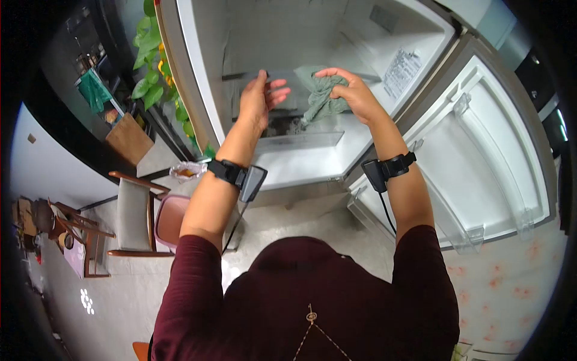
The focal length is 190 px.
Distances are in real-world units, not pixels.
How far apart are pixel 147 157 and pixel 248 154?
71.35 inches

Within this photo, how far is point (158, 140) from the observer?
5.175 ft

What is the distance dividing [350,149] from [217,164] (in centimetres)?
52.7

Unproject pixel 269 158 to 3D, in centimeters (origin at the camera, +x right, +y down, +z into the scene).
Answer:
(-9.2, -12.6, 76.8)

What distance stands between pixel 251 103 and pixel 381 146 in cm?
26.5

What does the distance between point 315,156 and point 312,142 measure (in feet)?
0.221

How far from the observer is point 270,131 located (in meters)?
0.791

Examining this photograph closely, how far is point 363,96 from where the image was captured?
28.0 centimetres

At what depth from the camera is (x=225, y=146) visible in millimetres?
321

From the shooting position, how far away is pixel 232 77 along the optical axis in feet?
1.071

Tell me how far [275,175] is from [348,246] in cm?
99.4

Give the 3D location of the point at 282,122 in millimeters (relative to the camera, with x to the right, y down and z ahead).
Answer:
(-43, -297, 807)

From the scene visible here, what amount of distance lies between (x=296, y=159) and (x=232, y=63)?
47.6cm

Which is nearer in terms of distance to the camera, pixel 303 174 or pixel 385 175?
pixel 385 175

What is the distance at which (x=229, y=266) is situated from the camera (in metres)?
1.299

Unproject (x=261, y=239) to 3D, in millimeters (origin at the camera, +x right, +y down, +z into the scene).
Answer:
(-230, 400, 1382)

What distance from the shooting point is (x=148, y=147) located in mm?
1557

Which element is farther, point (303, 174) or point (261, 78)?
point (303, 174)

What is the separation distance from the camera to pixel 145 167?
4.553 ft

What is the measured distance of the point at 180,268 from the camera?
219 mm
